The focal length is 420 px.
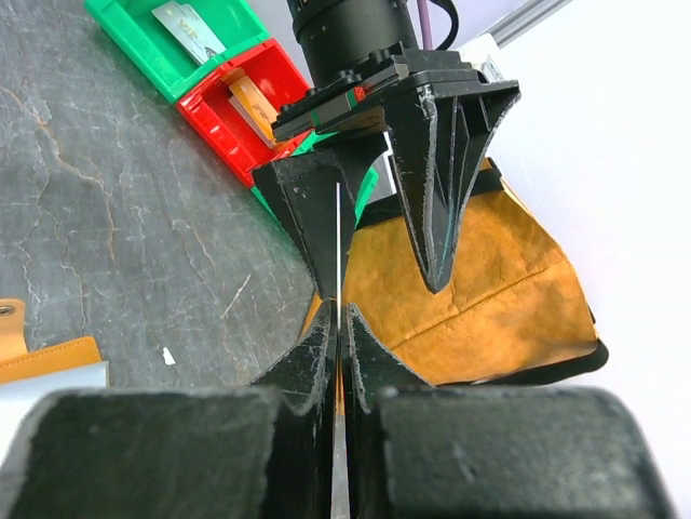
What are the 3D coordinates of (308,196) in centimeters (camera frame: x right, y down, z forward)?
(-1.9, -3.4, 22.4)

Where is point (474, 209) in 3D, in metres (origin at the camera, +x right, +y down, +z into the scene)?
(0.150, -0.059, 0.483)

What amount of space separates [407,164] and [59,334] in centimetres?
30.3

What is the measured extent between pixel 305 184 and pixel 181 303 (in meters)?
0.24

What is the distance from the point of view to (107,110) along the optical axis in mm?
423

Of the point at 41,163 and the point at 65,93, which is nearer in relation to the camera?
the point at 41,163

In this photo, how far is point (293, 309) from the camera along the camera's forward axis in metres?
0.52

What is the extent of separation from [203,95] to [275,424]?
19.98 inches

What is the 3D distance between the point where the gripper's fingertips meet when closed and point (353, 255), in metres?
0.41

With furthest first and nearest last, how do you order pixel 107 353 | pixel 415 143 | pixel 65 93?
pixel 65 93 → pixel 107 353 → pixel 415 143

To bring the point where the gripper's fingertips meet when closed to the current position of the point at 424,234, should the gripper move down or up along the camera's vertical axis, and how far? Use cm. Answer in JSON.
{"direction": "up", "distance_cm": 2.9}

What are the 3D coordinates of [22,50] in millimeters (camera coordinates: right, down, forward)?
(-291, -191, 380)

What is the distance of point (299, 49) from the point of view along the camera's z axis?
71.9 centimetres

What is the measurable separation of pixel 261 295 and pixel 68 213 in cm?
20.7

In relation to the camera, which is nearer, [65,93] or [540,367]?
[65,93]

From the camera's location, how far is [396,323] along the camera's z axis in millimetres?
461

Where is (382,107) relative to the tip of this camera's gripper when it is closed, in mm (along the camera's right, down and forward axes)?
(18, -78, 18)

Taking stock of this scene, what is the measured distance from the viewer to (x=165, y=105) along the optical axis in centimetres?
48.2

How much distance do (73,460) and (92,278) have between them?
1.239 feet

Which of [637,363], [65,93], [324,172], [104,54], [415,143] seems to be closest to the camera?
[415,143]

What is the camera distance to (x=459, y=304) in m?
0.44

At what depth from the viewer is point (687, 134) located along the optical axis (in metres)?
0.57

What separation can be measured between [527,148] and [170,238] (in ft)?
1.92

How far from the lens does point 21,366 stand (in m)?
0.29

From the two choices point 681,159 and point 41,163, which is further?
point 681,159

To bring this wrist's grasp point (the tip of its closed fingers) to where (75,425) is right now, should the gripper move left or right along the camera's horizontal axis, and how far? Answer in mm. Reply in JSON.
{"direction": "left", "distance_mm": 18}

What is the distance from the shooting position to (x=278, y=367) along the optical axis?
90mm
